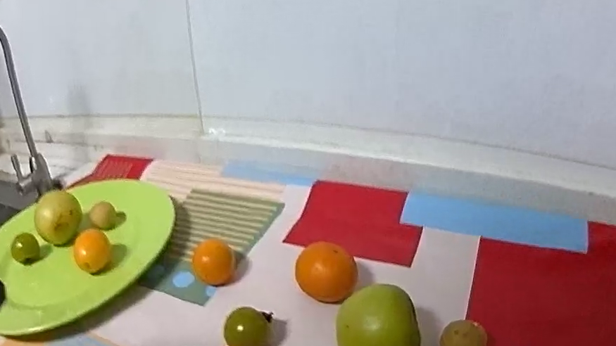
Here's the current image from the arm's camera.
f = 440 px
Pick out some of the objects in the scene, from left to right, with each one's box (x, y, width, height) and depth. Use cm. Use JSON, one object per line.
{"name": "yellow-green round fruit", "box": [11, 232, 29, 32], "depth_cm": 29.9}
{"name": "yellow-green round fruit", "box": [34, 190, 48, 56], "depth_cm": 31.4}
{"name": "orange fruit", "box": [73, 229, 39, 45], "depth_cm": 29.1}
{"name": "yellow-green round fruit", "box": [88, 201, 29, 29], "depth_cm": 34.5}
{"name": "orange fruit", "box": [191, 238, 46, 48], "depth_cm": 29.1}
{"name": "orange fruit", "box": [294, 242, 64, 61], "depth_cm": 27.4}

